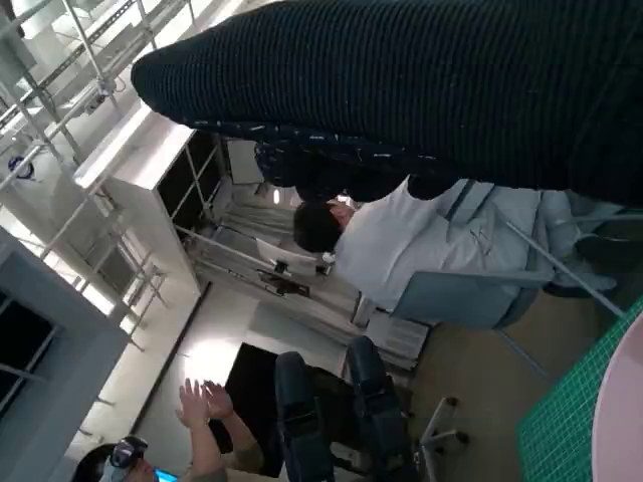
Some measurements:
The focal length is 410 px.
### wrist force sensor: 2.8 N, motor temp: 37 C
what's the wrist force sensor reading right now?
The wrist force sensor reads 2.8 N.

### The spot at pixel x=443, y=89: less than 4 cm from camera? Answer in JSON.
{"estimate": false}

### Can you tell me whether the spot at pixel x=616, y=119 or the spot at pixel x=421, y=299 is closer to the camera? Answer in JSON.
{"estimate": "spot at pixel x=616, y=119"}

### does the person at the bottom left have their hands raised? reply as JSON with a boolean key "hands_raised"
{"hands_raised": true}

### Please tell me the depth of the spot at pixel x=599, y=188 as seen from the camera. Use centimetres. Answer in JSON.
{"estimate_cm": 6.3}

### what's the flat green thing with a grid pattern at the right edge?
It looks like a cutting mat.

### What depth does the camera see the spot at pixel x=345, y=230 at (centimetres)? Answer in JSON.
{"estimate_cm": 119.1}

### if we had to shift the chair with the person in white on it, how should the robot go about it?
Don't move it while occupied

